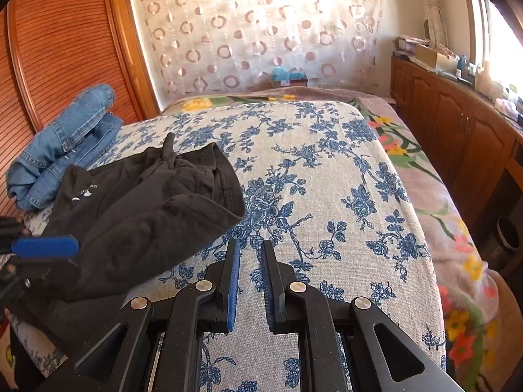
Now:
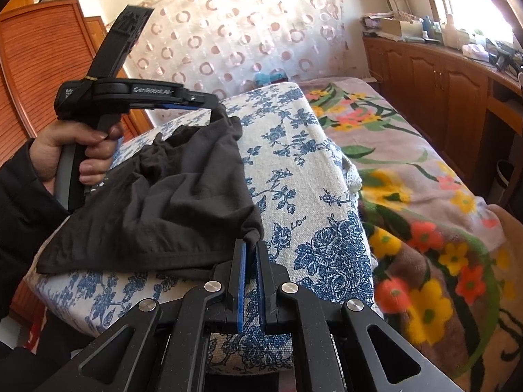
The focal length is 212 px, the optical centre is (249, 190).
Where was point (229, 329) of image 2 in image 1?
on the gripper
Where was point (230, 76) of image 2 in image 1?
[248, 65]
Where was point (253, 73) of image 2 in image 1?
[272, 66]
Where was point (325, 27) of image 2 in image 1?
[357, 37]
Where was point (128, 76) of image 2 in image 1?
[140, 43]
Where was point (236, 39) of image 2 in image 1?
[262, 28]
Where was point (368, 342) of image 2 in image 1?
on the gripper
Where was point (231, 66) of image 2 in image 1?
[250, 54]
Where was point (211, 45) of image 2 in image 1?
[234, 29]
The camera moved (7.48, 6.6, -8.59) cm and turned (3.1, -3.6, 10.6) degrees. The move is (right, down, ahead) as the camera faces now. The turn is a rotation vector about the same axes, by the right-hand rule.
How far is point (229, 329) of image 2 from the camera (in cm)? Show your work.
Match in image 1: it moves with the camera, so can't triangulate
Depth: about 6.5 cm
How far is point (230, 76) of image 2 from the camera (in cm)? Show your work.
Match in image 1: (248, 65)
Lens distortion: too large to triangulate
Depth: about 187.3 cm
